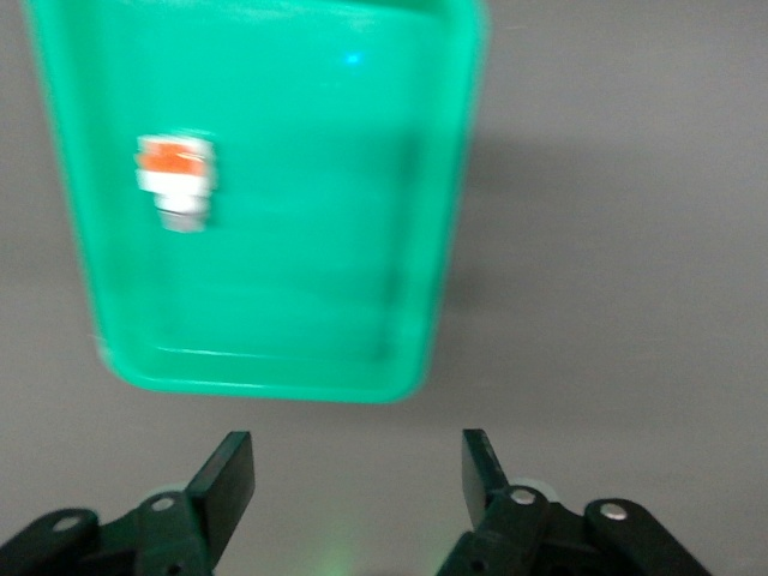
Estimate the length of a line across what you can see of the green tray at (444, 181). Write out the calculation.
Physical size ≈ 27.3 cm
Opposite edges: (69, 201), (457, 201)
Size in the image = 457 − 69 = 388 px
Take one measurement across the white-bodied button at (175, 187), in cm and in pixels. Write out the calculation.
Physical size ≈ 6.6 cm
Opposite edges: (175, 137), (175, 231)
Size in the image = 231 − 137 = 94 px
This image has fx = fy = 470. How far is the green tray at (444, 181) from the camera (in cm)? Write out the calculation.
Distance = focal length × physical size ÷ size in the image = 470 × 27.3 ÷ 388 = 33.1 cm
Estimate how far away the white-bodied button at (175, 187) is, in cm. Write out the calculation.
Distance = focal length × physical size ÷ size in the image = 470 × 6.6 ÷ 94 = 33.0 cm
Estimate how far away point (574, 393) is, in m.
0.462
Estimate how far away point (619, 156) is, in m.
0.351
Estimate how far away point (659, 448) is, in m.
0.507
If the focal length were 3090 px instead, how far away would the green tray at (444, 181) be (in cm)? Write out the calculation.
Distance = focal length × physical size ÷ size in the image = 3090 × 27.3 ÷ 388 = 217.4 cm
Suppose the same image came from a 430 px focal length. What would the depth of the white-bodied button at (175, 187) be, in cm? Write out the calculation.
Distance = focal length × physical size ÷ size in the image = 430 × 6.6 ÷ 94 = 30.2 cm
